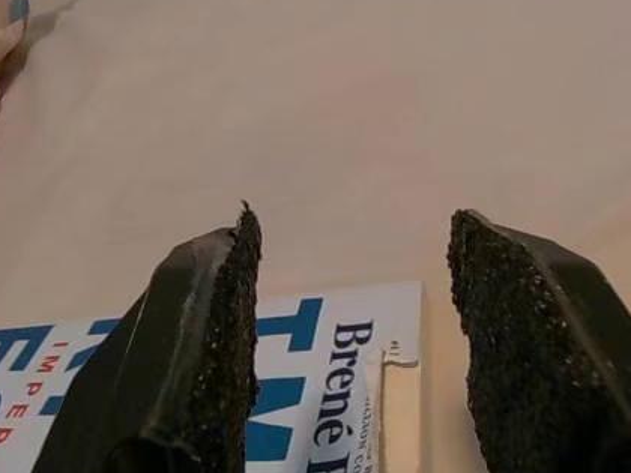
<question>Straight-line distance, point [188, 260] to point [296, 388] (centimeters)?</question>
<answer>roughly 10.9cm</answer>
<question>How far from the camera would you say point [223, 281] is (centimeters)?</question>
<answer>roughly 8.1cm</answer>
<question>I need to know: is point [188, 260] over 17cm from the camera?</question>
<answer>no</answer>
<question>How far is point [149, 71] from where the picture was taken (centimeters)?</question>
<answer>roughly 44.2cm</answer>
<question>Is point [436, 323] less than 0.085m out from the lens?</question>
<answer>no</answer>
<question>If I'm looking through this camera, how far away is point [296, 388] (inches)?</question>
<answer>roughly 7.2in</answer>
